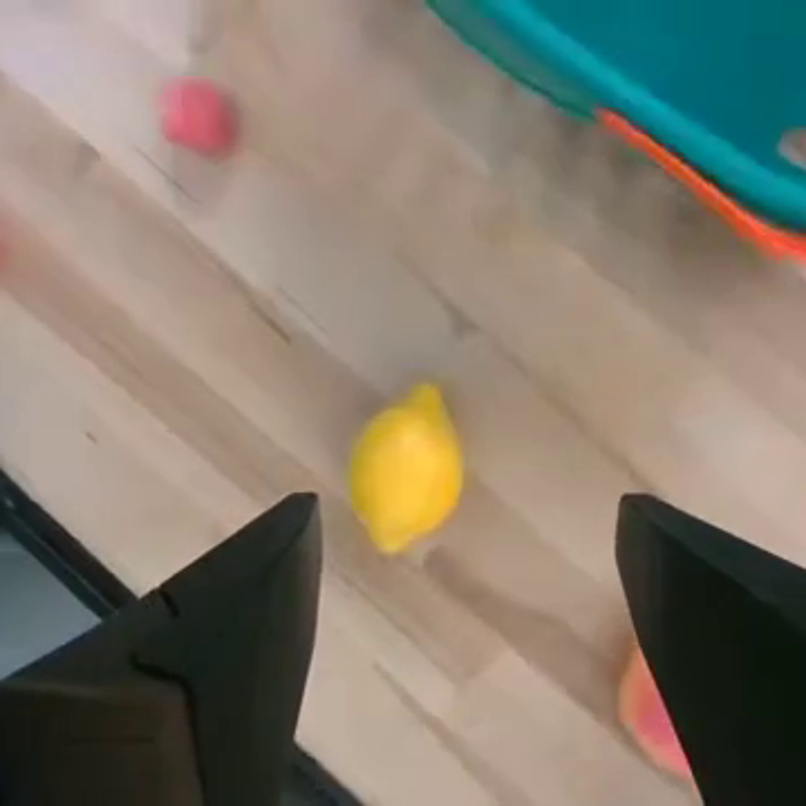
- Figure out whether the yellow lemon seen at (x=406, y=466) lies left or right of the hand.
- Left.
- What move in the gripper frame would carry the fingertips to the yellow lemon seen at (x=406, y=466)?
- Left: 1.5 cm; down: 5.7 cm; forward: 13.6 cm.
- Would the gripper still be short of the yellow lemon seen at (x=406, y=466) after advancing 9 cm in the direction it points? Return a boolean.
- True
